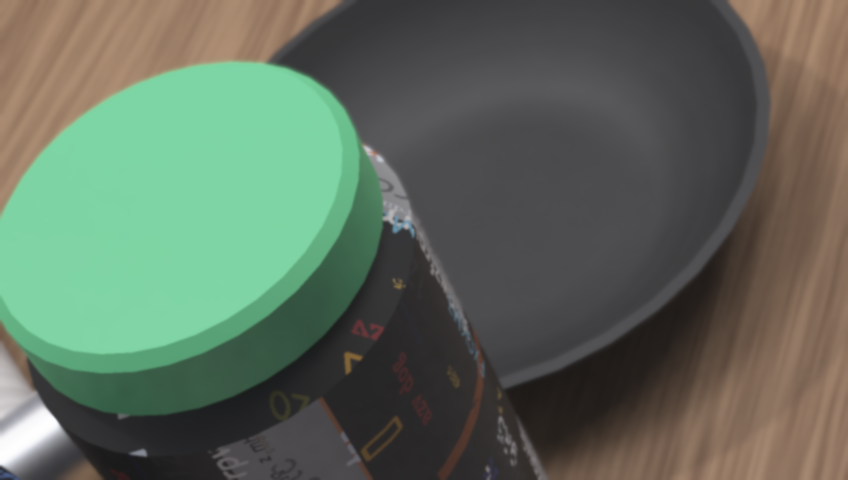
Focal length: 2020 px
Measure point 794,335 to the jar at pixel 244,295, straight line. (Unit: centimeters) Answer: 17.7 centimeters
Measure point 203,104 to point 477,201, straight line. (Unit: centimeters) Answer: 16.8 centimeters
Measure point 23,162 to point 462,93, straight line. (Unit: centimeters) Answer: 12.9 centimeters
